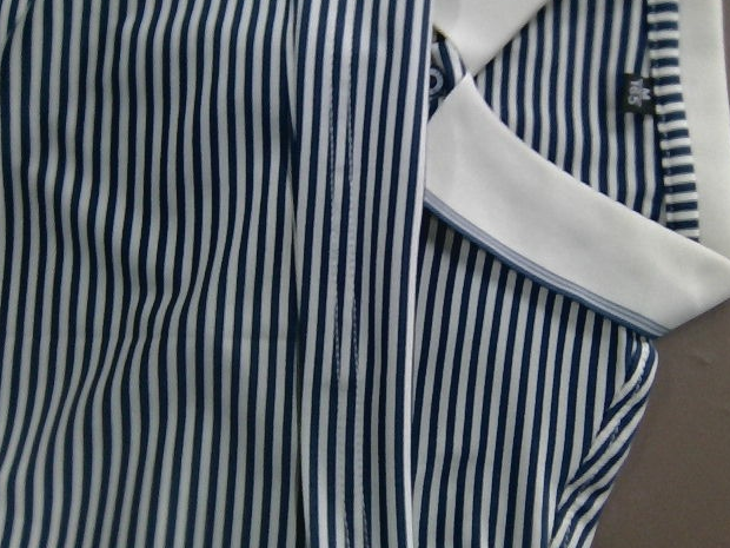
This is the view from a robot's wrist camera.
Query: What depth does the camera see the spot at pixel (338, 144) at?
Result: About 19.1 centimetres
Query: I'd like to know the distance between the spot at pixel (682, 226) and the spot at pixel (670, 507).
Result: About 10.2 centimetres
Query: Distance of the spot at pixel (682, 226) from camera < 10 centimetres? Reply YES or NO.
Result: NO
